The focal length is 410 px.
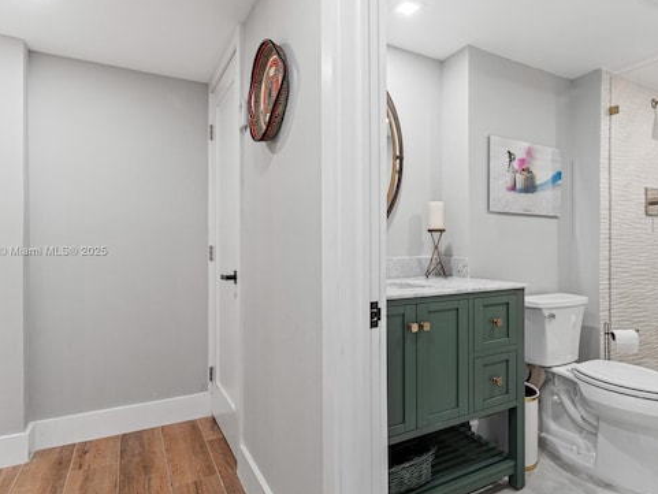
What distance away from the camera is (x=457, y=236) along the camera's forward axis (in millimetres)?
2316

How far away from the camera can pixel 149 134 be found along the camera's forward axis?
9.04 ft

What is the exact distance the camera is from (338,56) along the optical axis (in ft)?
3.63

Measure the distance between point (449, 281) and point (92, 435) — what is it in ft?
7.51

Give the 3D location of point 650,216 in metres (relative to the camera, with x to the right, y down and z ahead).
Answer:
(2.11, -0.20, 2.52)

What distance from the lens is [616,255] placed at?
2487 mm

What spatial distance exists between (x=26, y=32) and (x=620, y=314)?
373cm

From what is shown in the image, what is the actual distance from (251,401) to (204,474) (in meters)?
0.53

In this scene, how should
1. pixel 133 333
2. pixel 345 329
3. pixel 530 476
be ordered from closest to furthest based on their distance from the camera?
pixel 345 329, pixel 530 476, pixel 133 333

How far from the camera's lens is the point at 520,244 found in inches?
95.6

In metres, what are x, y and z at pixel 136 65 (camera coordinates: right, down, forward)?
(-1.15, -1.09, 2.63)

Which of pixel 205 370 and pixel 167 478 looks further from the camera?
pixel 205 370

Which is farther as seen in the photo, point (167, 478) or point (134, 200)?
point (134, 200)

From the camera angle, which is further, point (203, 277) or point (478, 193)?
point (203, 277)

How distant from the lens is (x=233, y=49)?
2.25 m

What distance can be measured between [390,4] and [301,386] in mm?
1744

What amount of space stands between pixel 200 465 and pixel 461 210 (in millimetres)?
1960

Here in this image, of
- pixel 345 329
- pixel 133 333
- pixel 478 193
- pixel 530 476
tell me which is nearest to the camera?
pixel 345 329

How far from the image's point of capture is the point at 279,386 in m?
1.57

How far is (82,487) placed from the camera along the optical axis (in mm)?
2061

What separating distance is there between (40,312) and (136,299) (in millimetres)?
475

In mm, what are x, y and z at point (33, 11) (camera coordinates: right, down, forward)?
(-1348, -1084, 2065)

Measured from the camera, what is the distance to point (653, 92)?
8.27 feet
